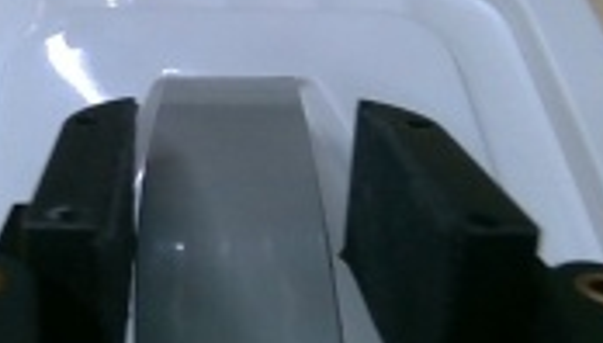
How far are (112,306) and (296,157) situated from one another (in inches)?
1.26

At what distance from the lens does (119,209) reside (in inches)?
3.03

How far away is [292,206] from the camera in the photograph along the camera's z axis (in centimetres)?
9.3

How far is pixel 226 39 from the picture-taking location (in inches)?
6.40

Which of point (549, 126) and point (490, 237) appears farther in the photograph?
point (549, 126)

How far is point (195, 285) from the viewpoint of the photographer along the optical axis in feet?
0.278

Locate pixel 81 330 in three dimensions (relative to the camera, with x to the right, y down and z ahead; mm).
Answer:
(-21, 15, 72)

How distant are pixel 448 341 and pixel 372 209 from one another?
0.022 m

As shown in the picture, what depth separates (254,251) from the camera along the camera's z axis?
88mm

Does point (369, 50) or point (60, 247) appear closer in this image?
point (60, 247)

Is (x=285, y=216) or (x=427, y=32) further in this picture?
(x=427, y=32)

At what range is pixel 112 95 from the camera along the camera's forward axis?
147 mm

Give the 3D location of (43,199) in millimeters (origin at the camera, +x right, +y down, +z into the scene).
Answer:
(-26, 3, 73)

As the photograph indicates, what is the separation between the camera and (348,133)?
0.149 m

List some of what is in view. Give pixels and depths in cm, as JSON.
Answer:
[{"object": "grey handle strip", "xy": [233, 261], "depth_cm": 8.7}]

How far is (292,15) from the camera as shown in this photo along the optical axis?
17.0cm

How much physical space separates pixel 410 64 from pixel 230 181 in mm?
86
